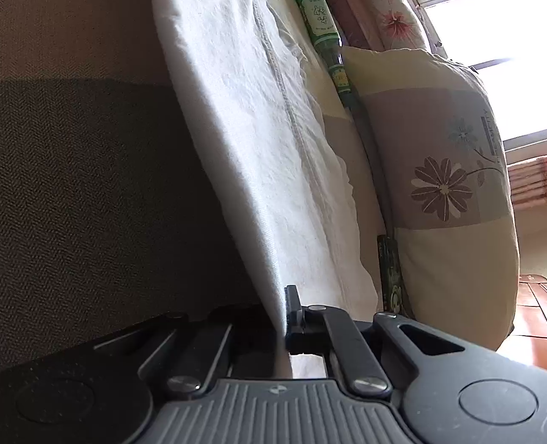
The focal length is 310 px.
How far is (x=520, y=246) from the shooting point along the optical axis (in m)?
1.805

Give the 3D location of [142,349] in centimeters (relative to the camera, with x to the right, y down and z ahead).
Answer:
(-3.3, 3.2, 7.1)

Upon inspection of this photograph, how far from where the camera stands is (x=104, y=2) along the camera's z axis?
132mm

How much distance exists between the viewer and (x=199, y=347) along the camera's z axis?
73 millimetres

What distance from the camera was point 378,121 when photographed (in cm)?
49.4

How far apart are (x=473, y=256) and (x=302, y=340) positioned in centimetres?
48.4

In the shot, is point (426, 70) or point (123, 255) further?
point (426, 70)

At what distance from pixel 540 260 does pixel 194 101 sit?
7.389 feet

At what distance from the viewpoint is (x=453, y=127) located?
0.455 meters

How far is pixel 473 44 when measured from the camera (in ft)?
6.204

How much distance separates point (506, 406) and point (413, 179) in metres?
0.477

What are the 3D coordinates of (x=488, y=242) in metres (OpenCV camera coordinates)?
(0.375, 0.036, 0.456)

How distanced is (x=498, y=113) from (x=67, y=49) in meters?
2.760

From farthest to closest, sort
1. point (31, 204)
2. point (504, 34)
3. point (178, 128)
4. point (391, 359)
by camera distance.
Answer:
point (504, 34), point (178, 128), point (31, 204), point (391, 359)

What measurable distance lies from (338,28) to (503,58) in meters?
2.173

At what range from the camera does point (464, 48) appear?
1938 mm

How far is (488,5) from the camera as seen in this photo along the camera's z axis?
1701 millimetres

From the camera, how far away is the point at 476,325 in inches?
17.74

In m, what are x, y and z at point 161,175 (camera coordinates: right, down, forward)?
(-0.057, -0.024, 0.153)

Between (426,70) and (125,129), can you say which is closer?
(125,129)

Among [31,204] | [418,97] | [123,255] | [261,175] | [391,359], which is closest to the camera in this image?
[391,359]

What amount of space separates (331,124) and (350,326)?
0.357 m
